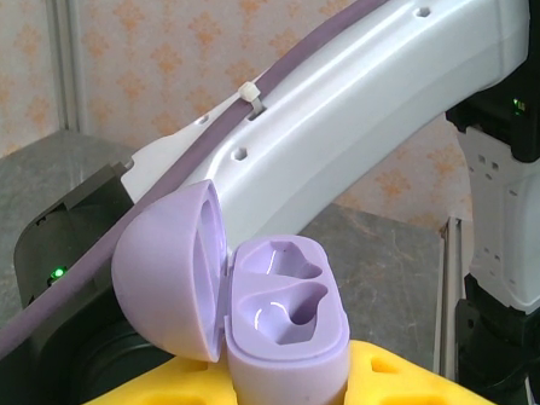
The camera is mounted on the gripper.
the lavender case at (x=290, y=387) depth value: 68 millimetres
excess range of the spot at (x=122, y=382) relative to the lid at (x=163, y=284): 88 millimetres
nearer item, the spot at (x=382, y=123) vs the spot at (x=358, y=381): the spot at (x=358, y=381)
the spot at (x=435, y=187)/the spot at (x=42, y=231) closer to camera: the spot at (x=42, y=231)
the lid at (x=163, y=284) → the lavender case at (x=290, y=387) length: 23 millimetres
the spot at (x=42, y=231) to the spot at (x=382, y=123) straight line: 145 millimetres
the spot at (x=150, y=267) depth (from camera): 70 millimetres
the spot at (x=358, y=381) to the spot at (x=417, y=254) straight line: 640 millimetres
